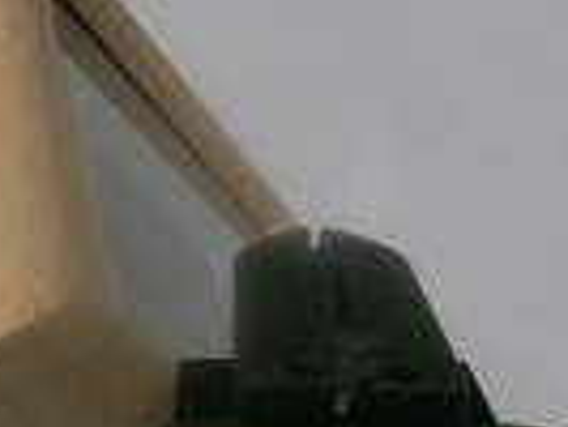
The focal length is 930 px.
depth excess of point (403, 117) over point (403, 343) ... 0.20 m
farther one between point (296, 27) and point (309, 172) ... Point (296, 27)
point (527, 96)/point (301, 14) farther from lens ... Point (301, 14)
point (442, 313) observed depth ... 0.23 m
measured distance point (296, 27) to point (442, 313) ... 0.14 m
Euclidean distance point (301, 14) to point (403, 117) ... 0.07 m
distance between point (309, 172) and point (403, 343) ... 0.19 m
